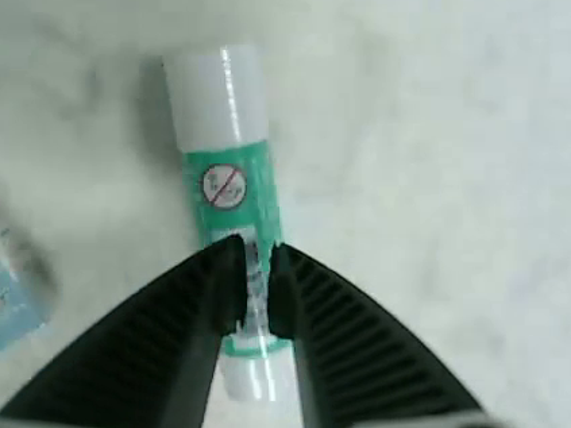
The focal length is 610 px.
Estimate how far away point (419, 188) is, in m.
0.160
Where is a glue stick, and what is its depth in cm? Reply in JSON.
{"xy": [216, 83], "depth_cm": 13.8}
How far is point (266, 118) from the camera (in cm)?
14.7
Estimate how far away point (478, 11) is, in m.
0.151
